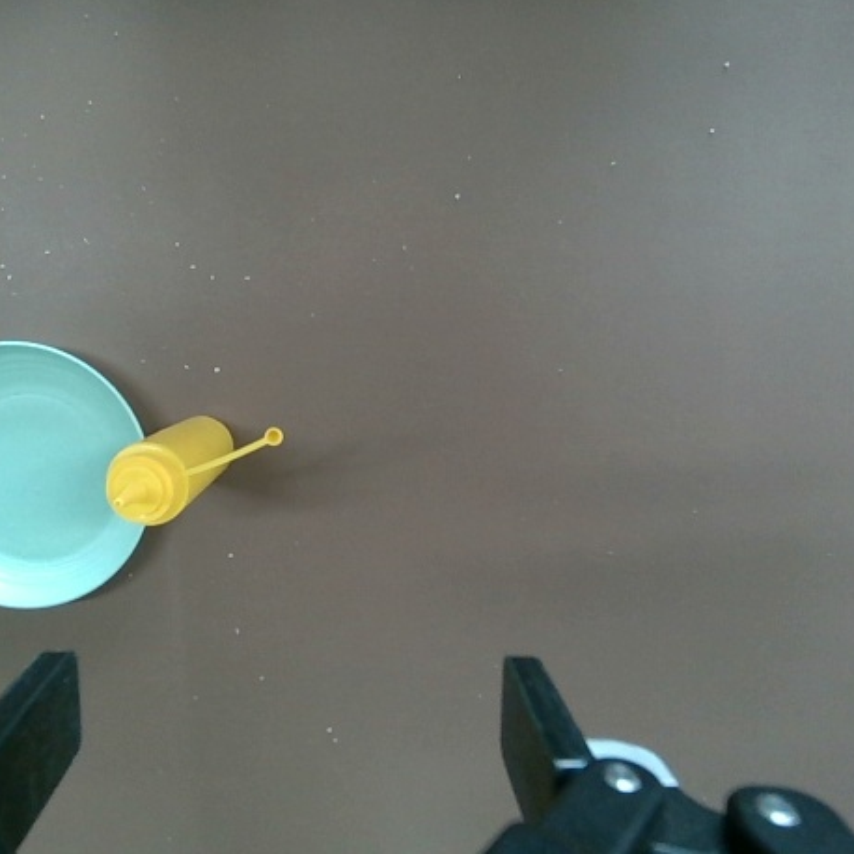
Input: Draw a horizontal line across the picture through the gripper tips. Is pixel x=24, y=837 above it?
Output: no
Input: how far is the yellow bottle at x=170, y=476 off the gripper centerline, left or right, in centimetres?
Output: left: 8.3cm
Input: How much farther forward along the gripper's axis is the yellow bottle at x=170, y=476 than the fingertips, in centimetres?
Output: 23.1cm
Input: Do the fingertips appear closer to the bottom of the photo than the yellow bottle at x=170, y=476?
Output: yes
